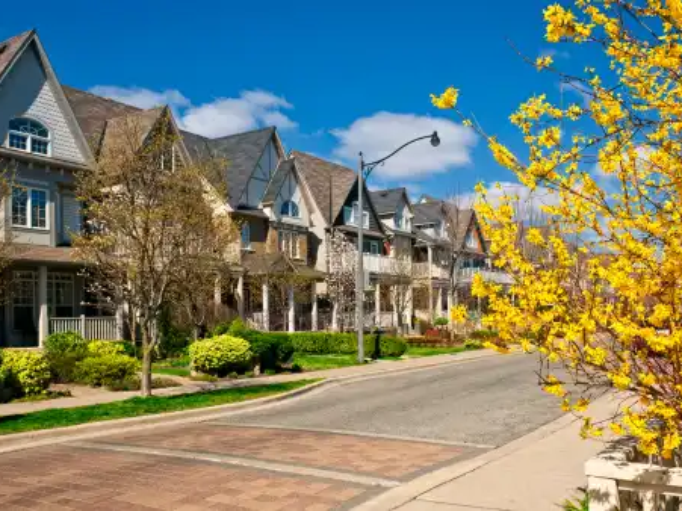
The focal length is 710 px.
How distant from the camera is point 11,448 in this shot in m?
10.6

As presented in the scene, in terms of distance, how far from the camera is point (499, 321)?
420 centimetres

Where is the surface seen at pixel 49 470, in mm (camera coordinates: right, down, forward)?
(-3678, 2718, 9062)

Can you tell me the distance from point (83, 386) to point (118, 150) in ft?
21.4

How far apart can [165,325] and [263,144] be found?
15.1 metres

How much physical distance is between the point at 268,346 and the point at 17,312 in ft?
34.4

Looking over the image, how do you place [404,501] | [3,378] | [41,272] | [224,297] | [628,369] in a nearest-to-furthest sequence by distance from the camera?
[628,369] → [404,501] → [3,378] → [41,272] → [224,297]

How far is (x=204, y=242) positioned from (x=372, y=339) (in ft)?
34.7

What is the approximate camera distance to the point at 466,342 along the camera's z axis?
3674cm

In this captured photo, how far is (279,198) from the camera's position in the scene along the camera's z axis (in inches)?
1528

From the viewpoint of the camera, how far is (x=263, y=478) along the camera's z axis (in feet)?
27.4

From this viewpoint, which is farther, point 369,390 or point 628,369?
point 369,390

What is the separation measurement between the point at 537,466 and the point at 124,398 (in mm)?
10475

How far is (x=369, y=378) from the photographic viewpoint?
2141 cm

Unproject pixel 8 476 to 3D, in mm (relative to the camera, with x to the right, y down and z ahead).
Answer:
(-4050, 2699, 8768)

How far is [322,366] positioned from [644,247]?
21015mm

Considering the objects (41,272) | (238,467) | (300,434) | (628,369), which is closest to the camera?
(628,369)

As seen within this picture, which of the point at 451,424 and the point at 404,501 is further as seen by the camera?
the point at 451,424

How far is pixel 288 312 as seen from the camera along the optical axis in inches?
1475

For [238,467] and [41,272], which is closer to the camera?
[238,467]

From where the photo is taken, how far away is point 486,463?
29.1 feet

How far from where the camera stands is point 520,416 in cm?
1354

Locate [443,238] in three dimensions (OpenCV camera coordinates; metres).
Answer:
(8.33, -1.41, 57.30)
